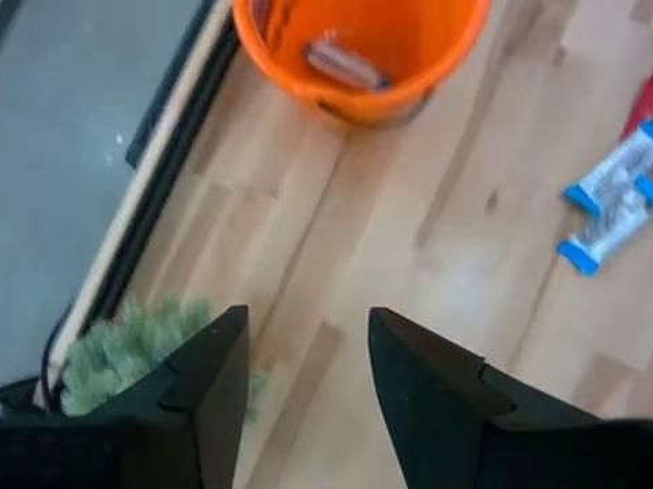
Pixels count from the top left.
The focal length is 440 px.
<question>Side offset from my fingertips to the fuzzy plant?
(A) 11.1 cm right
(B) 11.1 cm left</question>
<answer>(B)</answer>
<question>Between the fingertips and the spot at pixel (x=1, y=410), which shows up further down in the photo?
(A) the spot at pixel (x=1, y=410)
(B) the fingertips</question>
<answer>(A)</answer>
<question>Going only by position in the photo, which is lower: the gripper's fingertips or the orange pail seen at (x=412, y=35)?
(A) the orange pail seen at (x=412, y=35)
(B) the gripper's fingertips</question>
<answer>(B)</answer>
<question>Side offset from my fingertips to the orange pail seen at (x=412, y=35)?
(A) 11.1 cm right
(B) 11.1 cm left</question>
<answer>(A)</answer>
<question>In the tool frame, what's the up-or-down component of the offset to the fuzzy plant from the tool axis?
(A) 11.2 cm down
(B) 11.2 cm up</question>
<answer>(A)</answer>
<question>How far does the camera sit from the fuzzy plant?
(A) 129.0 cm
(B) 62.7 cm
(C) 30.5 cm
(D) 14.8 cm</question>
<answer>(C)</answer>
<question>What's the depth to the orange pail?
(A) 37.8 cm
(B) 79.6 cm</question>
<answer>(A)</answer>
